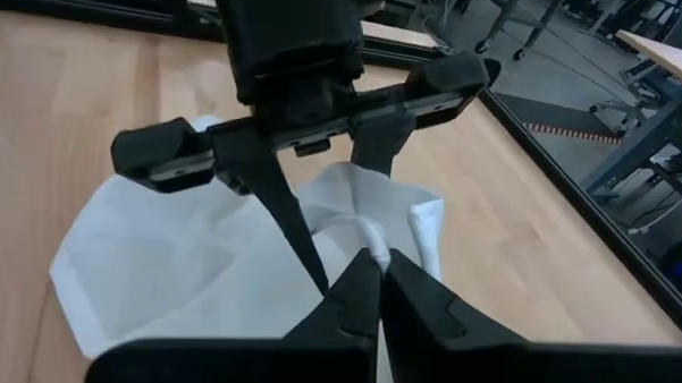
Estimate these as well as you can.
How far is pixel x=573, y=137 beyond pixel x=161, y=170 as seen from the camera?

9 ft.

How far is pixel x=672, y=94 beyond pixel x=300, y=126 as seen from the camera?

9 ft.

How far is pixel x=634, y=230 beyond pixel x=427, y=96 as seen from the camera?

6 ft.

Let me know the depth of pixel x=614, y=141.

10 ft.

